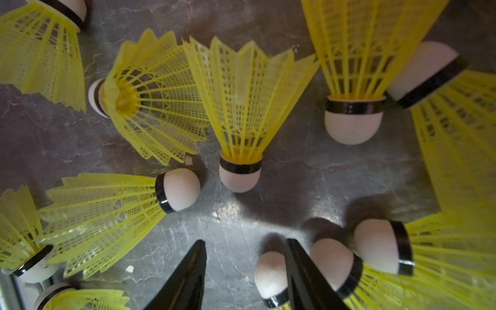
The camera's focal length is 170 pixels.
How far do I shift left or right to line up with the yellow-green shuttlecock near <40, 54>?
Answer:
0.124 meters to the left, approximately.
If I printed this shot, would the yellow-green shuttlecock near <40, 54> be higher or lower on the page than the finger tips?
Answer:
In the shot, the yellow-green shuttlecock near <40, 54> appears higher than the finger tips.
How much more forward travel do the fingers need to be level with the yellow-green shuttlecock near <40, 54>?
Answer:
About 0.054 meters along the axis.
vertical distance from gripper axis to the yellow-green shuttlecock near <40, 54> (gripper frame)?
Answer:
0.090 meters up in the tool frame.
